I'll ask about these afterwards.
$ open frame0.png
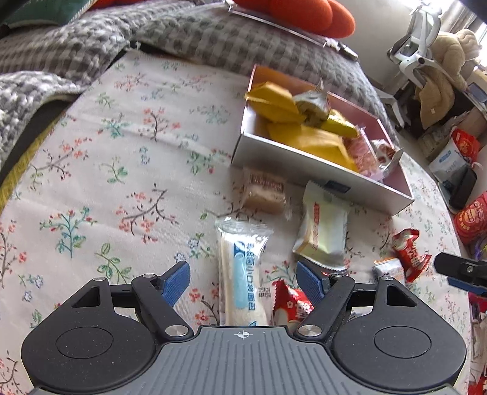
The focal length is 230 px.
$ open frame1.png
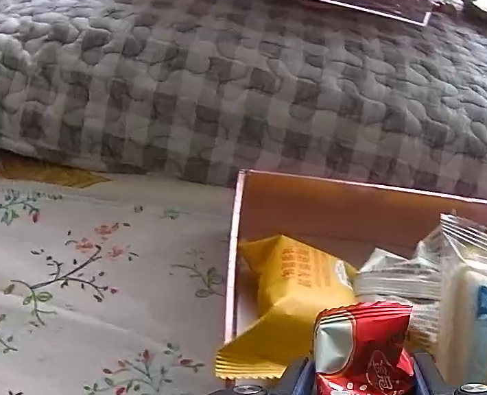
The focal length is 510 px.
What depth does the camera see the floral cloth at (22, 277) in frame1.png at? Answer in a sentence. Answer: The depth at the floral cloth at (22, 277) in frame1.png is 10 inches.
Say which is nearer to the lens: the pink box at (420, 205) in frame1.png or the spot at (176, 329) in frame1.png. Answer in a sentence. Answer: Comparing the pink box at (420, 205) in frame1.png and the spot at (176, 329) in frame1.png, the smaller distance from the camera belongs to the spot at (176, 329) in frame1.png.
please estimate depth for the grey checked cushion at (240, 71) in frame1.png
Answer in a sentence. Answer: The estimated depth of the grey checked cushion at (240, 71) in frame1.png from the camera is 13 inches.
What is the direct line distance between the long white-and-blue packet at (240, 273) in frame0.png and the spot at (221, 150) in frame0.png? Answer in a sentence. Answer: A straight line from the long white-and-blue packet at (240, 273) in frame0.png to the spot at (221, 150) in frame0.png would be 6 inches long.
